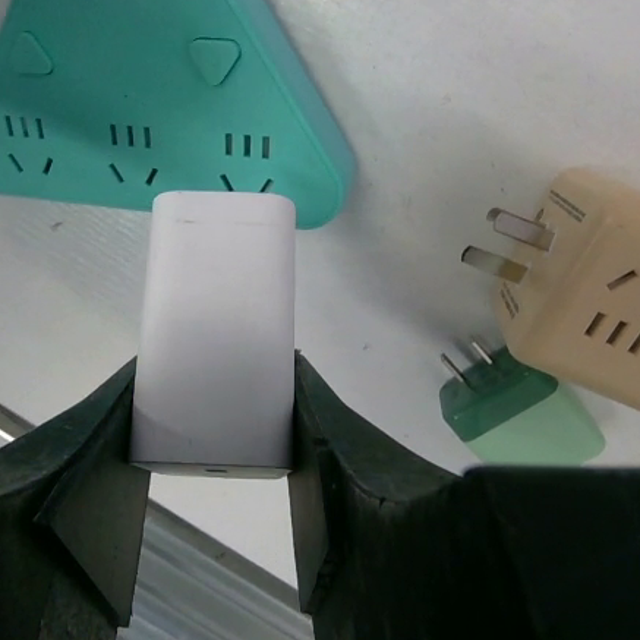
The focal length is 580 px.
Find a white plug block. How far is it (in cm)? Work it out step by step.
Location: (214, 391)
Edge pixels: (140, 332), (293, 336)
Size in the image = sqrt((293 - 140)^2 + (336 - 332)^2) = 153 px
True size ≈ 3.0 cm
Distance from the camera = focal length * true size / size in the image = 580 * 3.0 / 153 = 11.4 cm
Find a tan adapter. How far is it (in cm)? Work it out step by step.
Location: (598, 286)
Edge pixels: (565, 378), (634, 191)
Size in the image = sqrt((634 - 565)^2 + (378 - 191)^2) = 199 px
True size ≈ 5.6 cm
Distance from the camera = focal length * true size / size in the image = 580 * 5.6 / 199 = 16.3 cm
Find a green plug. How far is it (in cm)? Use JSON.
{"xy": [507, 407], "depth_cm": 20.7}
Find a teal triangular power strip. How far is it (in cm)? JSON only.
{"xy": [145, 76], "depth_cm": 18.7}
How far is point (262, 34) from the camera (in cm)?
17.6
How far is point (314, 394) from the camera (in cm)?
11.1
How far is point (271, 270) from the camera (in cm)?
11.4
